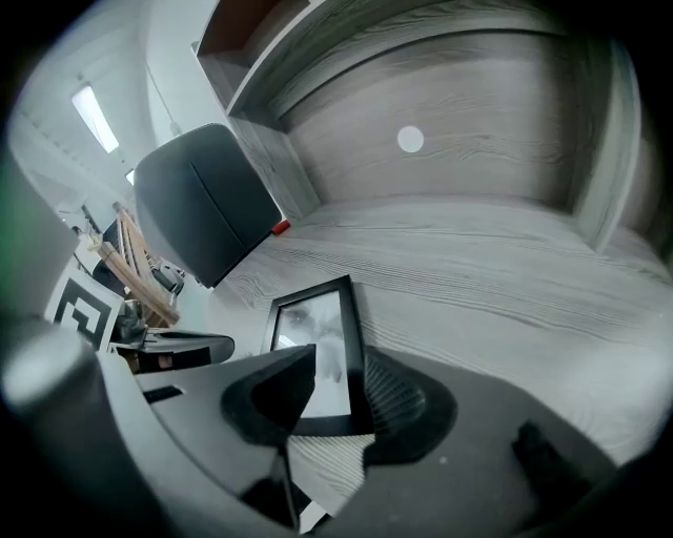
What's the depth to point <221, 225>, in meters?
Roughly 0.414 m.
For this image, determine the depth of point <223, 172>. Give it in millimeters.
Roughly 364 mm.
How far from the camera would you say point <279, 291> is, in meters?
Roughly 0.239 m.
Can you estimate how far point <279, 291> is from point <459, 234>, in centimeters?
Roughly 27.3 cm.
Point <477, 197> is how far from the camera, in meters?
Roughly 0.220 m.
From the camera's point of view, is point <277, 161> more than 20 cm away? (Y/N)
Y.
